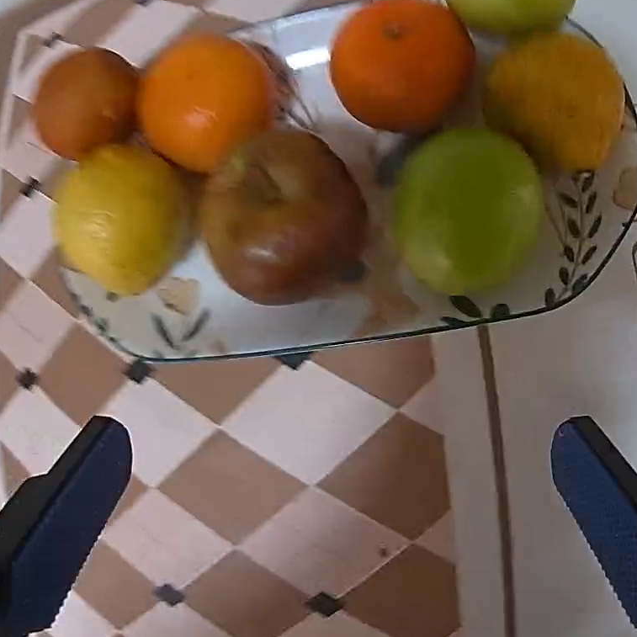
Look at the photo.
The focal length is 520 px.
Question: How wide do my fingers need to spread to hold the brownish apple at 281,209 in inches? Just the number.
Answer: 2.3

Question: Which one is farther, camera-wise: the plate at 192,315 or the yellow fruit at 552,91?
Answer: plate

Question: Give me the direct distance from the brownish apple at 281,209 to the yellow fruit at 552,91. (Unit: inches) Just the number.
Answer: 4.1

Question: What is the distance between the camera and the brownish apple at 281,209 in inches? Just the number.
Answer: 6.8

